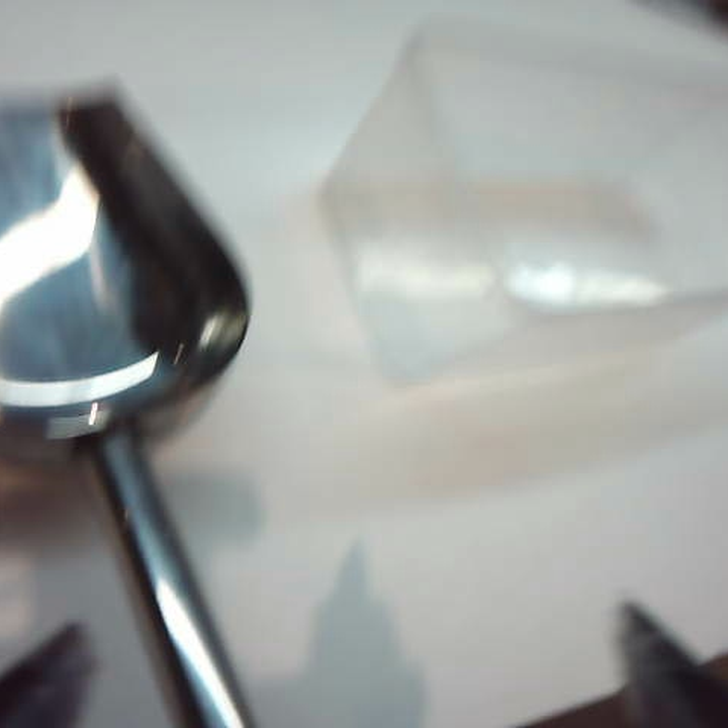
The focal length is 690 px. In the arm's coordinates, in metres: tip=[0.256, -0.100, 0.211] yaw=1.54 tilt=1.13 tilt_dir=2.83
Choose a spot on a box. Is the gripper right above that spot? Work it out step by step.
Box: pixel (589, 228)
Going straight down, the gripper lands at: (108, 718)
Error right in the image ≈ 0.234 m
Error up in the image ≈ 0.313 m
Image right, in the arm's axes = (cos(yaw), sin(yaw)) = (cos(1.54), sin(1.54)) = (0.031, 1.000)
Image up, in the arm's axes = (-sin(yaw), cos(yaw)) = (-1.000, 0.031)
Move = error right × image right + error up × image up = 0.234 × (0.031, 1.000) + 0.313 × (-1.000, 0.031) = (-0.306, 0.244) m
New position = tip + move = (0.256, -0.100) + (-0.306, 0.244) = (-0.050, 0.144) m
Distance to move = √((-0.306)² + 0.244²) = 0.391 m
Lined up (within 0.02 m)? 0.391 ≥ 0.02, so no
